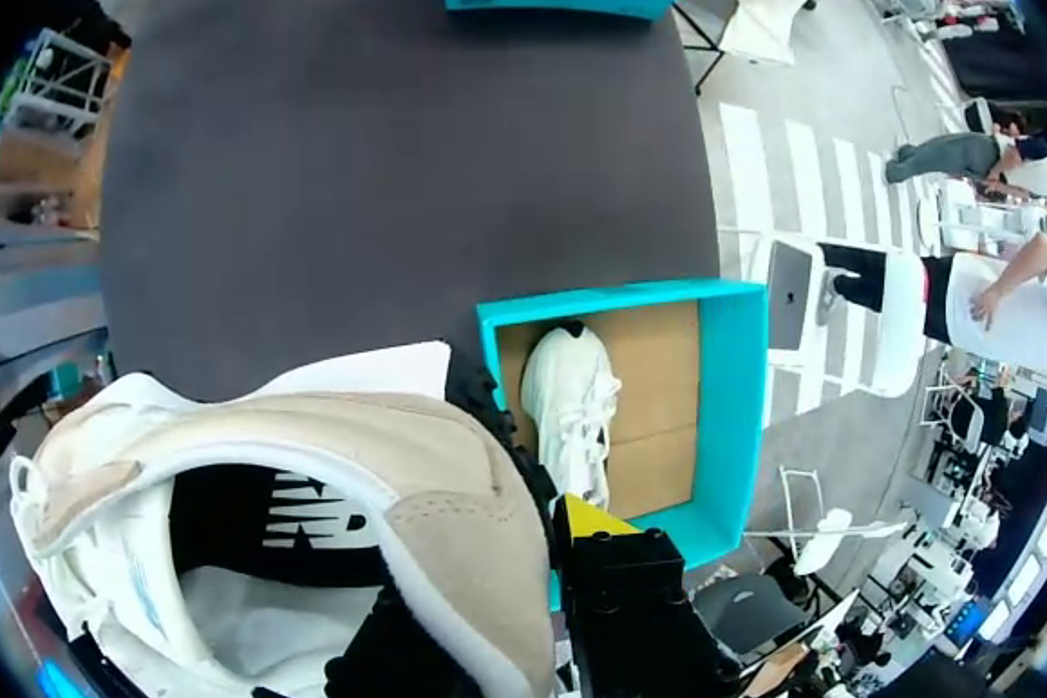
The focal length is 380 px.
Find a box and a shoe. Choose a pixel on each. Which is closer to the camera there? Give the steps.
Box: at (686, 340), depth ≈ 49.4 cm
Shoe: at (570, 389), depth ≈ 40.2 cm
Depths: 40.2 < 49.4
Closer: shoe
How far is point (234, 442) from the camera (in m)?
0.067
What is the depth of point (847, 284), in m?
1.314
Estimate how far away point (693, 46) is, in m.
1.042
